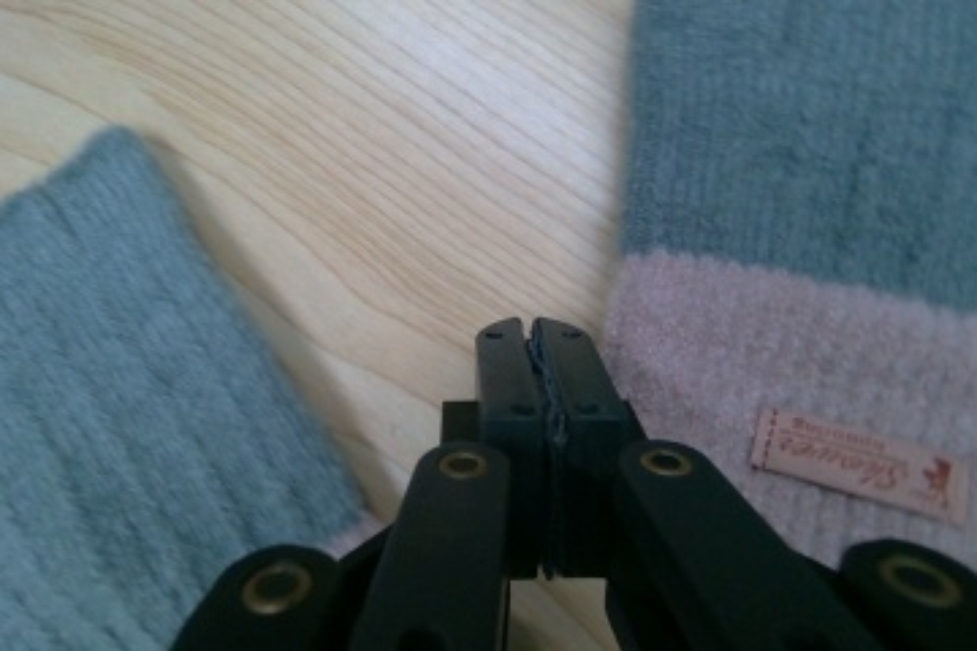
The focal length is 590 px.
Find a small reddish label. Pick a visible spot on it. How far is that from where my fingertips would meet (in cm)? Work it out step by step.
Where the fingertips would meet: pixel (522, 370), depth: about 11.2 cm
Small reddish label: pixel (886, 470), depth: about 8.9 cm
Forward = object depth - fingertip depth = 8.9 - 11.2 = -2.3 cm
Right of the fingertips: about 5.4 cm
Down from the fingertips: about 1.4 cm
Total distance = sqrt(forward^2 + right^2 + down^2) = sqrt((-2.3)^2 + 5.4^2 + 1.4^2) = 6.0 cm
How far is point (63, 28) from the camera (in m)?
0.14
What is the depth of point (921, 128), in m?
0.11
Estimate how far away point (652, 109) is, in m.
0.12
